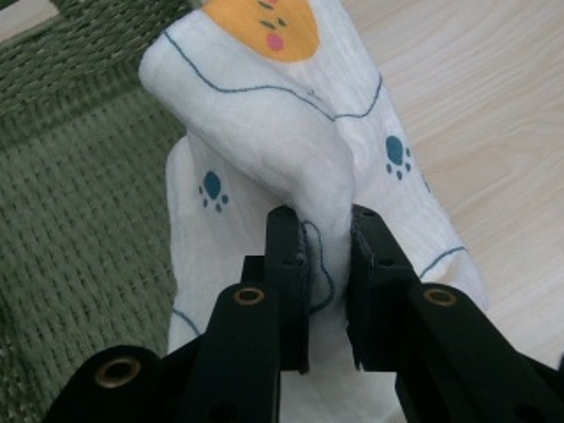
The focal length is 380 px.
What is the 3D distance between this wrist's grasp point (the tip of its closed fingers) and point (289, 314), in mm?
40

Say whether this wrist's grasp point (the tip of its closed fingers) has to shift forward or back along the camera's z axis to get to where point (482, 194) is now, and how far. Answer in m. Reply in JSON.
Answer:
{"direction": "forward", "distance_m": 0.199}

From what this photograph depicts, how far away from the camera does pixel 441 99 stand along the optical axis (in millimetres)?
327

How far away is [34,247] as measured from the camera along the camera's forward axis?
32.6 centimetres

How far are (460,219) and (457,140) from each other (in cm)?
6.8

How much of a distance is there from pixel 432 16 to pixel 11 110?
385 millimetres

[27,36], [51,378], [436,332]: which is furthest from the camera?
[51,378]

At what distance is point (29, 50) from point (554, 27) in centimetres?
43.7

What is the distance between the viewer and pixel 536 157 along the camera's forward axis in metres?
0.314

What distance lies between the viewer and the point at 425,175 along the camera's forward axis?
1.039ft

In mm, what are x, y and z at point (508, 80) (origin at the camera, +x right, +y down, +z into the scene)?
(196, -114, 326)

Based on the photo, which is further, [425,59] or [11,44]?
[425,59]

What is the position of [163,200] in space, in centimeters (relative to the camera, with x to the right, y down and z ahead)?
(-10.0, -1.0, 32.3)

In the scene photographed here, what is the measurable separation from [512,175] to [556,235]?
0.059m

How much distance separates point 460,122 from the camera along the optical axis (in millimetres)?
322

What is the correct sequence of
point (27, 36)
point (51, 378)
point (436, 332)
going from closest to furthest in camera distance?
1. point (436, 332)
2. point (27, 36)
3. point (51, 378)

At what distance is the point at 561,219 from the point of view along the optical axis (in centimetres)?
30.6

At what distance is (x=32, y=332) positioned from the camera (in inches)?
12.37

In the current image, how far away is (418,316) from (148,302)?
0.284m

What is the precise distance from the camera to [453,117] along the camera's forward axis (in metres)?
0.323

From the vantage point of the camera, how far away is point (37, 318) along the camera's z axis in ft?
1.037

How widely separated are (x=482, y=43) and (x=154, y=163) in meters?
0.305

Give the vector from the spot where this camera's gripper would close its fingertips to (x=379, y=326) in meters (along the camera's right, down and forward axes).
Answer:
(0.009, 0.016, -0.036)

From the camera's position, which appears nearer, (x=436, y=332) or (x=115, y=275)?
(x=436, y=332)

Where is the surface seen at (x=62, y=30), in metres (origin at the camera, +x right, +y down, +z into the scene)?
(-0.166, -0.137, 0.289)

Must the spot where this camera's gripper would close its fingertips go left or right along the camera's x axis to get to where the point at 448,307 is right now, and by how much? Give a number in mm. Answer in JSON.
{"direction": "right", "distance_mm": 19}
